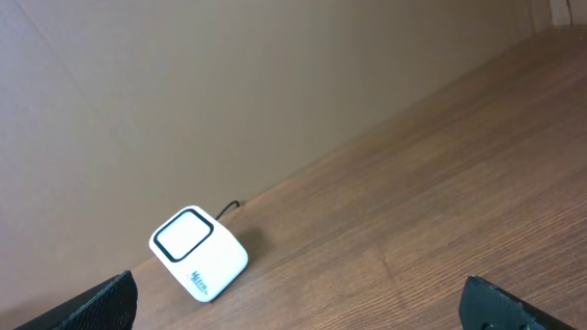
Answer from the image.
Which object lies further away from the lens, the spot at pixel (421, 268) or the spot at pixel (44, 305)? the spot at pixel (44, 305)
How far is the spot at pixel (357, 103) from the spot at pixel (92, 42)? (in cm) about 44.1 cm
Tell me the distance from the camera to the spot at pixel (119, 7). (in cm) about 50.6 cm
distance from camera to the spot at pixel (357, 103)? (in cm) about 61.0 cm
The spot at pixel (92, 42) is less than 20 cm from camera, true? Write 1 for yes and 0 for no. 0
Distance of the spot at pixel (503, 76) from the lens? (in cm) about 53.6 cm
please estimate depth for the spot at pixel (291, 327)
(in cm) about 33.4 cm
